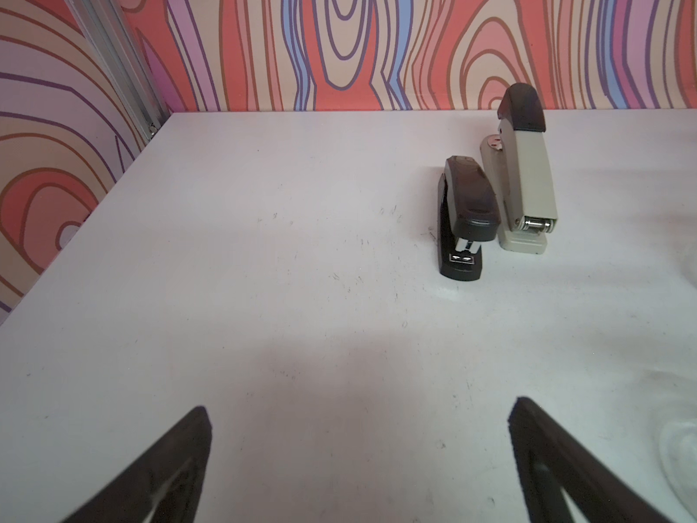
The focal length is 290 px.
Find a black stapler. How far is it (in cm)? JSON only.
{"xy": [467, 205], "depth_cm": 19.1}
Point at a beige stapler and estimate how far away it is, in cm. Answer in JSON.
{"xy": [514, 153], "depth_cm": 23.9}
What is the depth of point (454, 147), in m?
0.32
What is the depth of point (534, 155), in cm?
22.7
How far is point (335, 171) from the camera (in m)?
0.30
